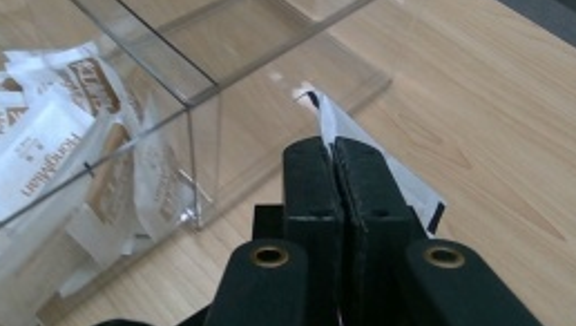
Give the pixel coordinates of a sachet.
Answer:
[407,186]

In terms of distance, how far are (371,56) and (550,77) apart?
19.1 centimetres

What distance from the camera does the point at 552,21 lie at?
1.480 m

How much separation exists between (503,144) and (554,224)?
0.066 metres

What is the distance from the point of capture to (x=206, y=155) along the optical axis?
229 mm

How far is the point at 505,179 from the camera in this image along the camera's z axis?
33.2cm

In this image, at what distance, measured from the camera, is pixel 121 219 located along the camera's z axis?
0.790 feet

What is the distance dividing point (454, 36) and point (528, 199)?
0.162 metres

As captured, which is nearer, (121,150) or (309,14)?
(121,150)

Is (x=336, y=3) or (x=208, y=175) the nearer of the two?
(x=208, y=175)

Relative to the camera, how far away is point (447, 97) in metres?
0.372

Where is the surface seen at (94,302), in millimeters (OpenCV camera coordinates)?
(-101, 73, 255)

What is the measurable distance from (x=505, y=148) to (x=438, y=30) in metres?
0.128

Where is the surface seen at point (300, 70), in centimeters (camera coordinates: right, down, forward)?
(0.6, -4.7, 24.3)

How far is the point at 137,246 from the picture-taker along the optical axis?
260 millimetres

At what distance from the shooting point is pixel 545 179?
1.104 feet

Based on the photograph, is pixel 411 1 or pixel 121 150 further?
pixel 411 1

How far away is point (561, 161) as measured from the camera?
34.8cm
